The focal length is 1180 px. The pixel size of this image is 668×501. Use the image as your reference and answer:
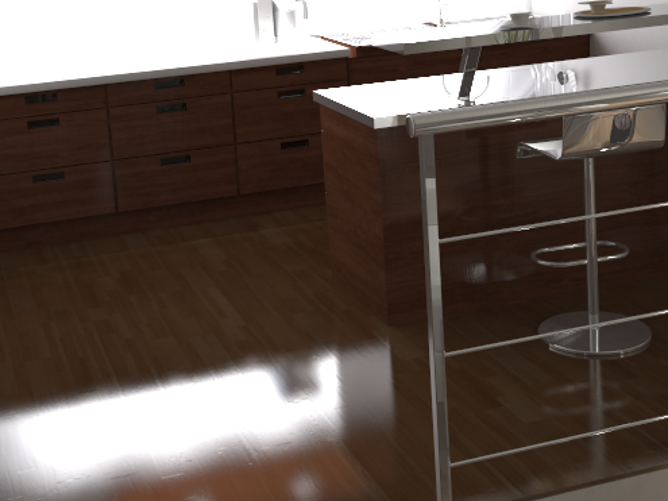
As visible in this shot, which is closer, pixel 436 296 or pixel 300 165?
pixel 436 296

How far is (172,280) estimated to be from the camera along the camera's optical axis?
512cm

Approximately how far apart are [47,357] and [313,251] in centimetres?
144

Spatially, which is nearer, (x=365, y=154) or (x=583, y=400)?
(x=583, y=400)

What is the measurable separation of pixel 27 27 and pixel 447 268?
2757mm

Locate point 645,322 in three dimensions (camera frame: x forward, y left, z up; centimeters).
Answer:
(439, -112, -24)

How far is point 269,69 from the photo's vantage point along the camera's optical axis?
5814 millimetres

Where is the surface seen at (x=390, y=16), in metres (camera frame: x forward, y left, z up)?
(6.63, -0.33, 1.32)

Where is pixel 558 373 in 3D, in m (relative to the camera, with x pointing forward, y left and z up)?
(4.01, -0.73, -0.39)

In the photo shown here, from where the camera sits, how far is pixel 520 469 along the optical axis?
3.43 metres

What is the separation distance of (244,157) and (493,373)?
2.26 metres

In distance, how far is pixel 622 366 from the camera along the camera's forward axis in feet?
13.3

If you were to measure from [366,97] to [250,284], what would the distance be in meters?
0.96

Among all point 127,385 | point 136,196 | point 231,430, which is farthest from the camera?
point 136,196

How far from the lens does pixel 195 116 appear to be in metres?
5.75

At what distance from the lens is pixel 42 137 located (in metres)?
5.53

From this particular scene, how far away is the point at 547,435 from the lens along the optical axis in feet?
11.8

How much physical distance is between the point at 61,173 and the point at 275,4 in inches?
58.6

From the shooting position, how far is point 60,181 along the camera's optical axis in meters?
5.61

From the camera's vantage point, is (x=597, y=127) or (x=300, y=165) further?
(x=300, y=165)

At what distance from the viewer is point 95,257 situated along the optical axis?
550 centimetres

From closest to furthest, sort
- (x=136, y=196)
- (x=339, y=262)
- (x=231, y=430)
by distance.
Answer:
(x=231, y=430), (x=339, y=262), (x=136, y=196)

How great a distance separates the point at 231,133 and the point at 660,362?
2.56 metres
